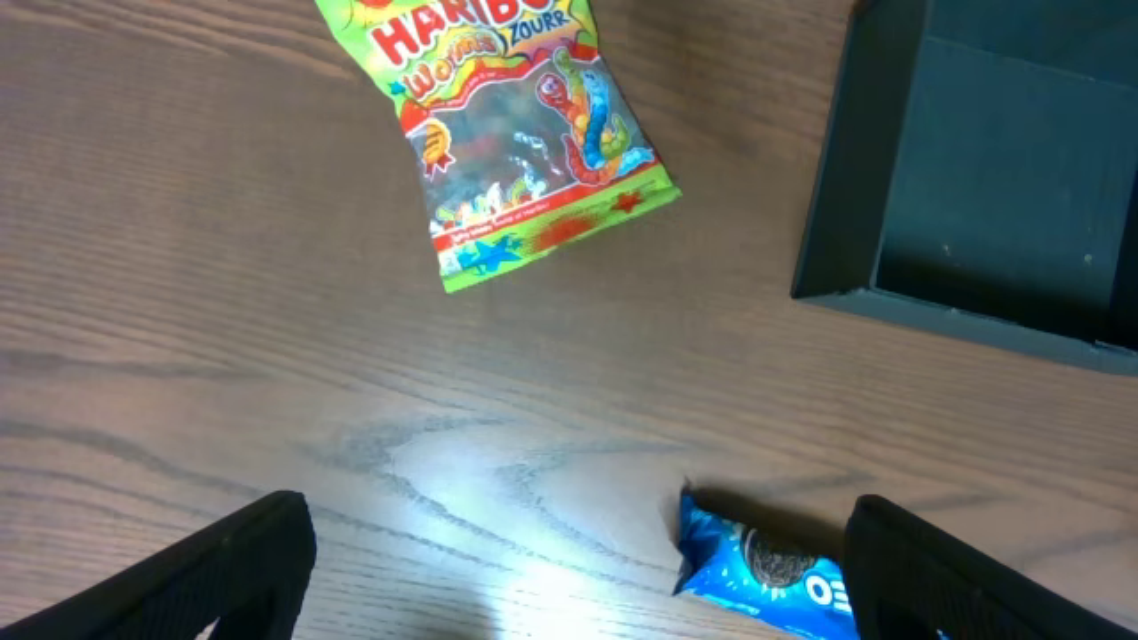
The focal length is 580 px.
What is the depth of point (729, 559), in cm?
30.2
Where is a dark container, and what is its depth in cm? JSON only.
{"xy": [969, 242], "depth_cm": 34.7}
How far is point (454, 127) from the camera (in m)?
0.312
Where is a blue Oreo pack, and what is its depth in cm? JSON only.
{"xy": [779, 585], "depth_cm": 30.2}
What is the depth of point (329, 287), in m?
0.335
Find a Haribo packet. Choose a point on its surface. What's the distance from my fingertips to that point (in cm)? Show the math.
Where the fingertips would meet: at (567, 524), depth ≈ 9.5 cm
Haribo packet: at (543, 171), depth ≈ 31.1 cm
Forward = object depth - fingertip depth = 31.1 - 9.5 = 21.6 cm
Right of the fingertips ≈ -1.5 cm
Down from the fingertips ≈ -11.4 cm
Distance = √(forward² + right² + down²) = √(21.6² + (-1.5)² + (-11.4)²) = 24.5 cm
